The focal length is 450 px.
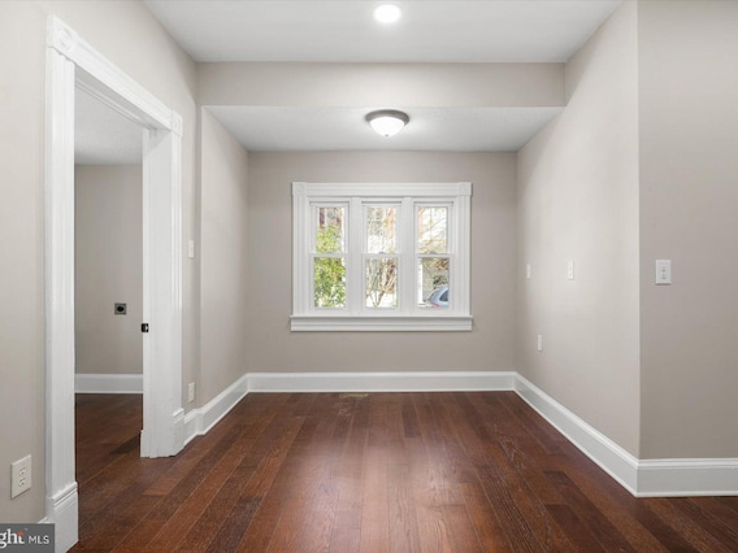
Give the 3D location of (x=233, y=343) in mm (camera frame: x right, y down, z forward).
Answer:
(-1224, 605, 4066)

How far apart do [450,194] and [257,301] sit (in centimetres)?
223

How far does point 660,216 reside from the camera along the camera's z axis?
2.33 meters

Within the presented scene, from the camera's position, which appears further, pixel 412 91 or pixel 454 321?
pixel 454 321

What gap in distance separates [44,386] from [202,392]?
1537 millimetres

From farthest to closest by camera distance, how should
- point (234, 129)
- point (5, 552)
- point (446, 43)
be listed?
point (234, 129)
point (446, 43)
point (5, 552)

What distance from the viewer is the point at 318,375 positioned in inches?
177

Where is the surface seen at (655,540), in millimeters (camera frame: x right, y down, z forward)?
(1257, 1159, 1921)

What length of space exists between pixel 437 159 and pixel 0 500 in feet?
13.3

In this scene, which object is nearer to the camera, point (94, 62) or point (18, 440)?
point (18, 440)

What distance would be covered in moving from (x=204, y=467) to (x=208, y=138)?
235cm

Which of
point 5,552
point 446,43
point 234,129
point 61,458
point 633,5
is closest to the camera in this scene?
point 5,552

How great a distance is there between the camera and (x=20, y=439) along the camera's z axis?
173cm

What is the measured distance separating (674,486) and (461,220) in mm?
2853

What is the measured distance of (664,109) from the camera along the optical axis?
7.66ft

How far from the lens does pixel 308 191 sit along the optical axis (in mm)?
4522

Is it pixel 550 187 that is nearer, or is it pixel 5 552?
pixel 5 552

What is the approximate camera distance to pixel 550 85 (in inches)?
130

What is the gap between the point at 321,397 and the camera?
4.26 metres

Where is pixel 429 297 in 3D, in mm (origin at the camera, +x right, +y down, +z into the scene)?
(635, 224, 4645)

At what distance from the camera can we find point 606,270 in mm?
2669

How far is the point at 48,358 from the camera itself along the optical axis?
6.07 ft

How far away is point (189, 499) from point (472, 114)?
3.19 metres
